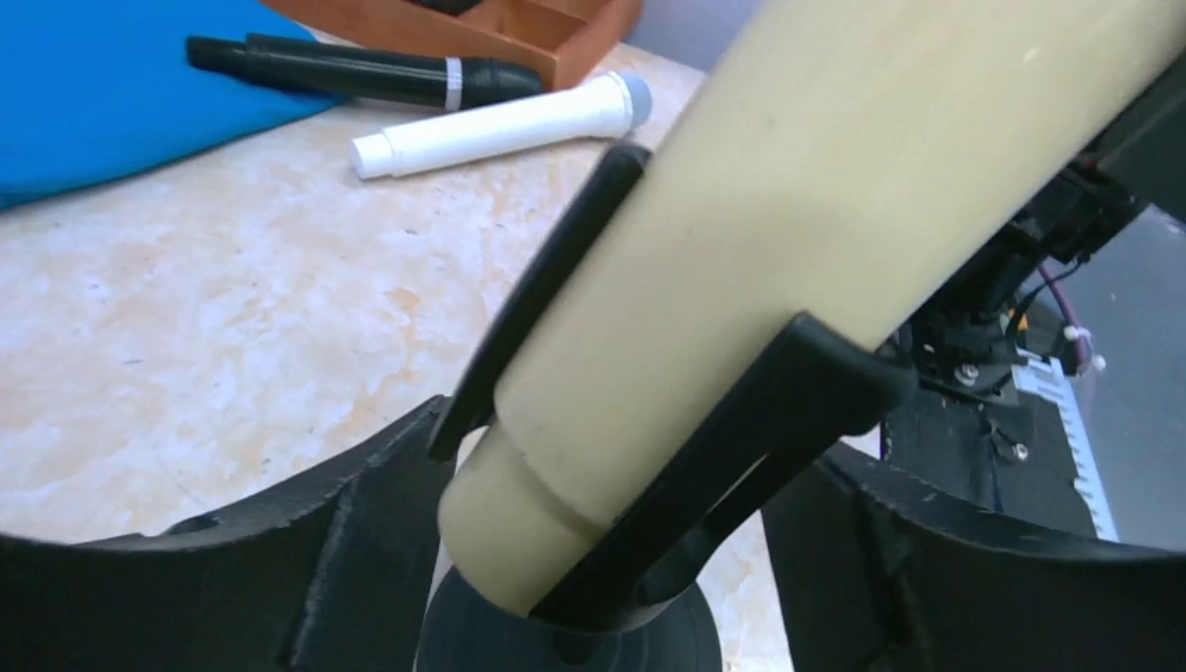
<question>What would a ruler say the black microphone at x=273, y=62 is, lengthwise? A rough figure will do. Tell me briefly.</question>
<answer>around 24 centimetres</answer>
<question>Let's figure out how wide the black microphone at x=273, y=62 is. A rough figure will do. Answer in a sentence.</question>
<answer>I'd put it at 3 centimetres.</answer>
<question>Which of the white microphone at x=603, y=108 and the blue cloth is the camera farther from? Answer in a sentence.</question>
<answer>The white microphone lies farther out.</answer>
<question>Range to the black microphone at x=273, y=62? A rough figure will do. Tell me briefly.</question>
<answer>Around 40 centimetres.</answer>
